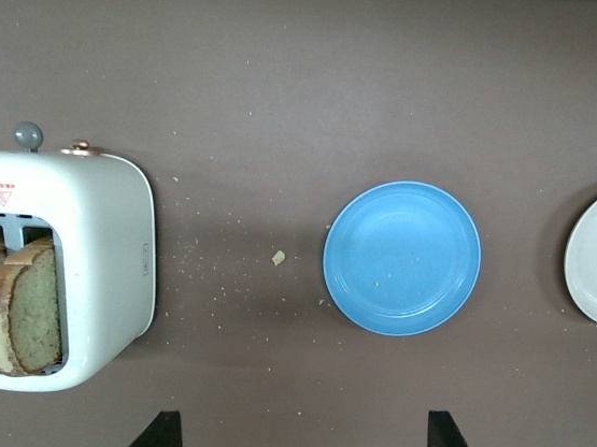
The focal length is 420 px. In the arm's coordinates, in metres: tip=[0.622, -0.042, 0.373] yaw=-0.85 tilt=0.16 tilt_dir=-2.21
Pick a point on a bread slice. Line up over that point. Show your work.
Bread slice: pixel (22, 305)
Where the gripper would land: (314, 238)
Gap right in the picture: about -0.231 m
Gap up in the picture: about -0.009 m
Picture right, in the arm's axes = (cos(yaw), sin(yaw)) = (cos(-0.85), sin(-0.85)) = (0.660, -0.751)
Picture up, in the arm's axes = (-sin(yaw), cos(yaw)) = (0.751, 0.660)
Move = gap right * picture right + gap up * picture up = -0.231 * (0.660, -0.751) + (-0.009) * (0.751, 0.660) = (-0.159, 0.168) m
New position = tip + move = (0.622, -0.042) + (-0.159, 0.168) = (0.463, 0.126) m
Length of the move = sqrt((-0.159)^2 + 0.168^2) = 0.231 m
Already lined up (within 0.02 m)? 0.231 >= 0.02, so no
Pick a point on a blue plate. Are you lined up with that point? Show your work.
Blue plate: pixel (401, 247)
Where the gripper would land: (314, 238)
Gap right in the picture: about 0.111 m
Gap up in the picture: about -0.014 m
Picture right, in the arm's axes = (cos(yaw), sin(yaw)) = (cos(-0.85), sin(-0.85)) = (0.660, -0.751)
Picture up, in the arm's axes = (-sin(yaw), cos(yaw)) = (0.751, 0.660)
Move = gap right * picture right + gap up * picture up = 0.111 * (0.660, -0.751) + (-0.014) * (0.751, 0.660) = (0.063, -0.093) m
New position = tip + move = (0.622, -0.042) + (0.063, -0.093) = (0.685, -0.135) m
Length of the move = sqrt(0.063^2 + (-0.093)^2) = 0.112 m
Lined up (within 0.02 m)? 0.112 >= 0.02, so no
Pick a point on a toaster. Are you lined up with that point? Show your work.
Toaster: pixel (84, 196)
Where the gripper would land: (314, 238)
Gap right in the picture: about -0.199 m
Gap up in the picture: about 0.071 m
Picture right, in the arm's axes = (cos(yaw), sin(yaw)) = (cos(-0.85), sin(-0.85)) = (0.660, -0.751)
Picture up, in the arm's axes = (-sin(yaw), cos(yaw)) = (0.751, 0.660)
Move = gap right * picture right + gap up * picture up = -0.199 * (0.660, -0.751) + 0.071 * (0.751, 0.660) = (-0.078, 0.196) m
New position = tip + move = (0.622, -0.042) + (-0.078, 0.196) = (0.544, 0.154) m
Length of the move = sqrt((-0.078)^2 + 0.196^2) = 0.211 m
Lined up (within 0.02 m)? 0.211 >= 0.02, so no
